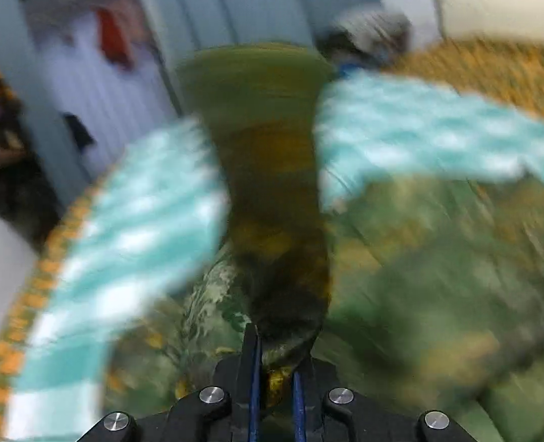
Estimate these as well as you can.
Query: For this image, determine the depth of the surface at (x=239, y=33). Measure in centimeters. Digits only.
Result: 197.4
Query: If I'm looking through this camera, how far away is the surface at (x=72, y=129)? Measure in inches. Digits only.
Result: 94.9
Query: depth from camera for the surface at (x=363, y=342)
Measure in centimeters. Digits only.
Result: 22.1
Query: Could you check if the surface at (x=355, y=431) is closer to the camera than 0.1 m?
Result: Yes
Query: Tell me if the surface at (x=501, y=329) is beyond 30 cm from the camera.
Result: No
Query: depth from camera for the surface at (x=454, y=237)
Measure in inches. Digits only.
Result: 11.3
